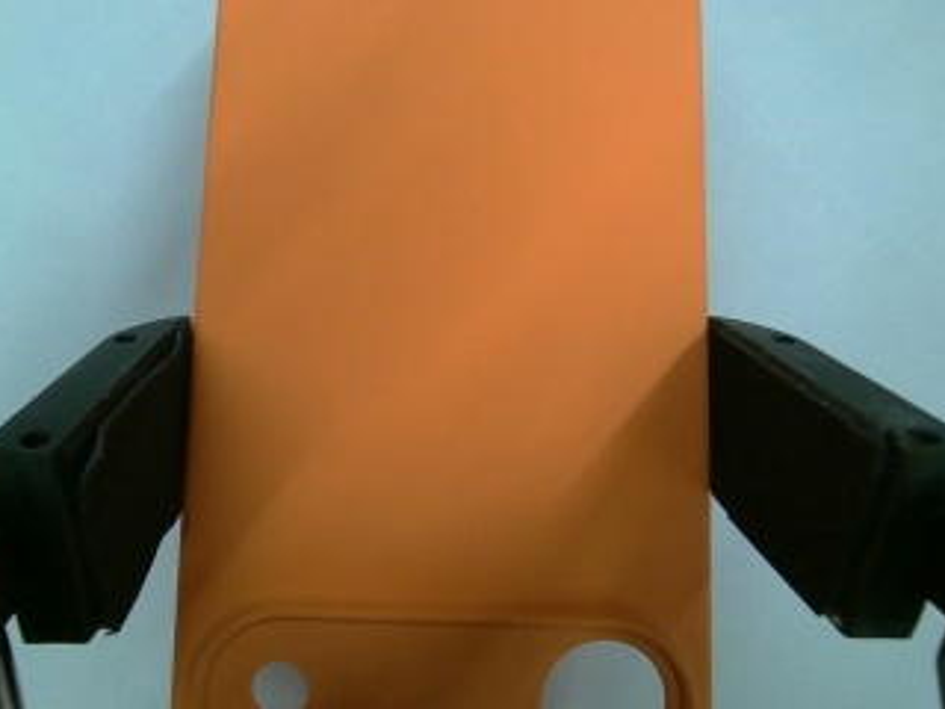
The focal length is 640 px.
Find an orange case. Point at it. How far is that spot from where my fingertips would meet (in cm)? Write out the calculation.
Where the fingertips would meet: at (462, 366), depth ≈ 11.2 cm
Orange case: at (444, 524), depth ≈ 8.2 cm
Ahead = object depth - fingertip depth = 8.2 - 11.2 = -3.0 cm
Right of the fingertips ≈ -0.5 cm
Down from the fingertips ≈ 2.0 cm
Total distance = √(ahead² + right² + down²) = √((-3.0)² + (-0.5)² + 2.0²) = 3.6 cm
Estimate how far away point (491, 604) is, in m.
0.081
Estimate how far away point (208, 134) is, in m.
0.088
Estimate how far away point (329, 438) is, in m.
0.083
